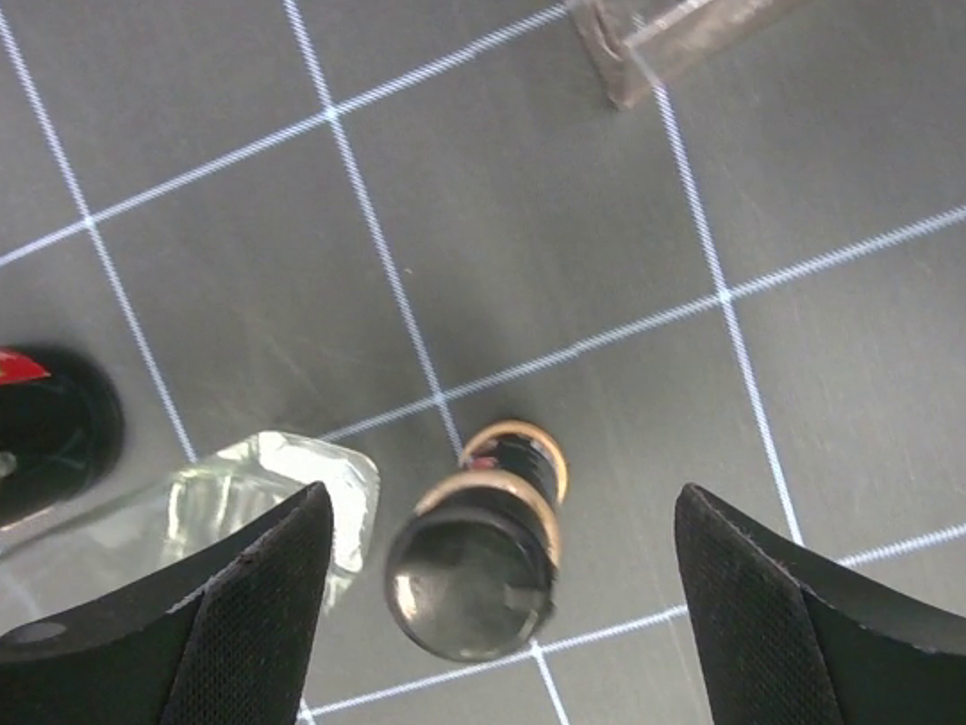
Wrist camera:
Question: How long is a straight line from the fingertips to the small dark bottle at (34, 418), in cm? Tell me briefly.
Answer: Measured at the fingertips, my distance to the small dark bottle at (34, 418) is 18.6 cm.

